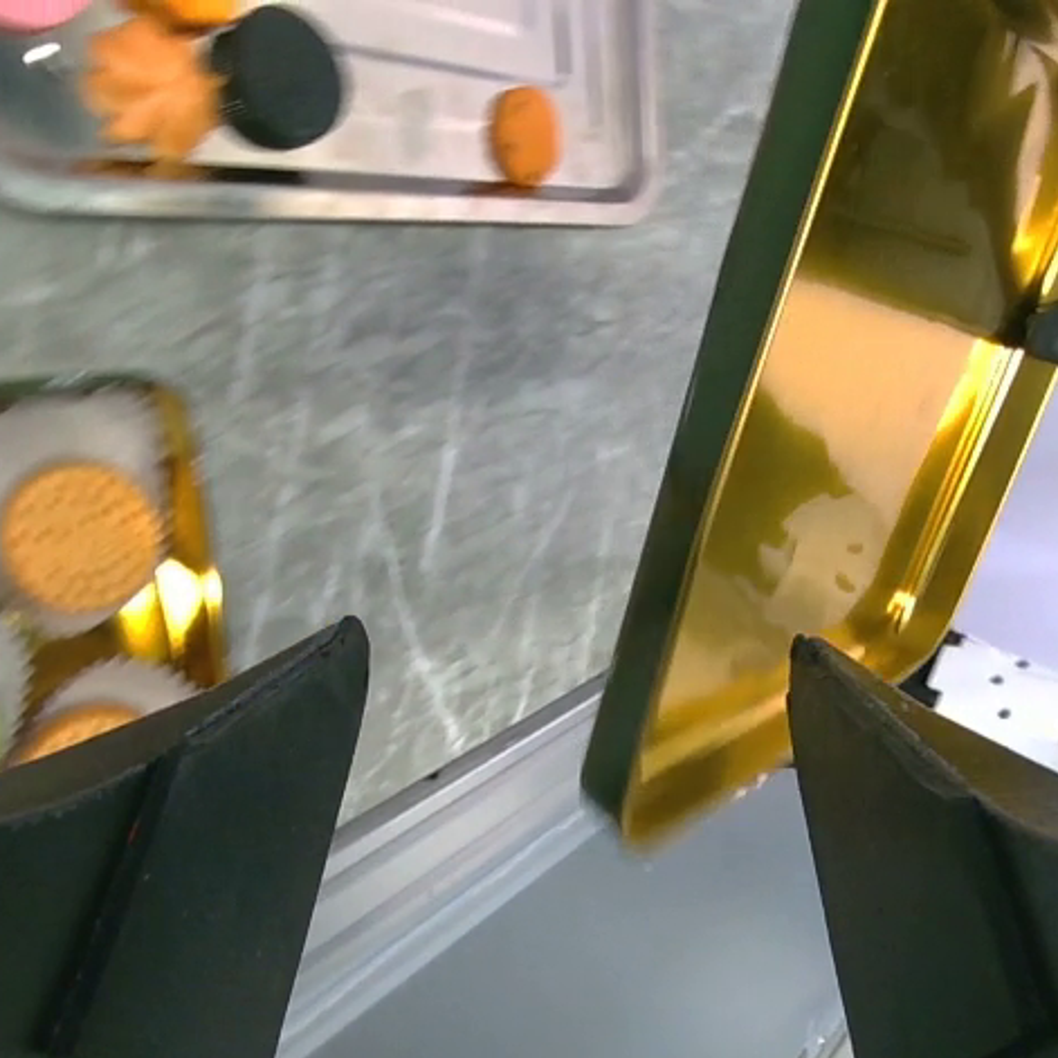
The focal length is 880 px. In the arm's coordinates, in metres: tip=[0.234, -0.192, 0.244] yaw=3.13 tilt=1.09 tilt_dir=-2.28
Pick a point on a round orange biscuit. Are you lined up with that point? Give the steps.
Round orange biscuit: pixel (81, 533)
Spot straight below the gripper: (86, 537)
Error right in the image ~ -0.001 m
Error up in the image ~ 0.001 m
Image right, in the arm's axes = (cos(yaw), sin(yaw)) = (cos(3.13), sin(3.13)) = (-1.000, 0.012)
Image up, in the arm's axes = (-sin(yaw), cos(yaw)) = (-0.012, -1.000)
Move = error right * image right + error up * image up = -0.001 * (-1.000, 0.012) + 0.001 * (-0.012, -1.000) = (0.001, -0.001) m
Goal = tip + move = (0.234, -0.192) + (0.001, -0.001) = (0.235, -0.193) m
Length of the move = sqrt(0.001**2 + (-0.001)**2) = 0.001 m
Lined up (within 0.02 m)? 0.001 < 0.02, so yes
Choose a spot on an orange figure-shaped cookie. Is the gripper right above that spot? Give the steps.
Orange figure-shaped cookie: pixel (151, 90)
Spot straight below the gripper: (86, 537)
Error right in the image ~ 0.029 m
Error up in the image ~ 0.146 m
Image right, in the arm's axes = (cos(yaw), sin(yaw)) = (cos(3.13), sin(3.13)) = (-1.000, 0.012)
Image up, in the arm's axes = (-sin(yaw), cos(yaw)) = (-0.012, -1.000)
Move = error right * image right + error up * image up = 0.029 * (-1.000, 0.012) + 0.146 * (-0.012, -1.000) = (-0.031, -0.146) m
Goal = tip + move = (0.234, -0.192) + (-0.031, -0.146) = (0.203, -0.338) m
Length of the move = sqrt((-0.031)**2 + (-0.146)**2) = 0.149 m
Lined up (within 0.02 m)? 0.149 >= 0.02, so no
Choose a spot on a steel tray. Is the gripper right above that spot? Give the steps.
Steel tray: pixel (425, 61)
Spot straight below the gripper: (86, 537)
Error right in the image ~ 0.149 m
Error up in the image ~ 0.193 m
Image right, in the arm's axes = (cos(yaw), sin(yaw)) = (cos(3.13), sin(3.13)) = (-1.000, 0.012)
Image up, in the arm's axes = (-sin(yaw), cos(yaw)) = (-0.012, -1.000)
Move = error right * image right + error up * image up = 0.149 * (-1.000, 0.012) + 0.193 * (-0.012, -1.000) = (-0.151, -0.191) m
Goal = tip + move = (0.234, -0.192) + (-0.151, -0.191) = (0.083, -0.383) m
Length of the move = sqrt((-0.151)**2 + (-0.191)**2) = 0.243 m
Lined up (within 0.02 m)? 0.243 >= 0.02, so no
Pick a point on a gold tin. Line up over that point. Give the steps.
Gold tin: pixel (955, 147)
Spot straight below the gripper: (86, 537)
Error right in the image ~ 0.104 m
Error up in the image ~ 0.102 m
Image right, in the arm's axes = (cos(yaw), sin(yaw)) = (cos(3.13), sin(3.13)) = (-1.000, 0.012)
Image up, in the arm's axes = (-sin(yaw), cos(yaw)) = (-0.012, -1.000)
Move = error right * image right + error up * image up = 0.104 * (-1.000, 0.012) + 0.102 * (-0.012, -1.000) = (-0.105, -0.101) m
Goal = tip + move = (0.234, -0.192) + (-0.105, -0.101) = (0.129, -0.293) m
Length of the move = sqrt((-0.105)**2 + (-0.101)**2) = 0.146 m
Lined up to begin with (within 0.02 m)? 0.146 >= 0.02, so no
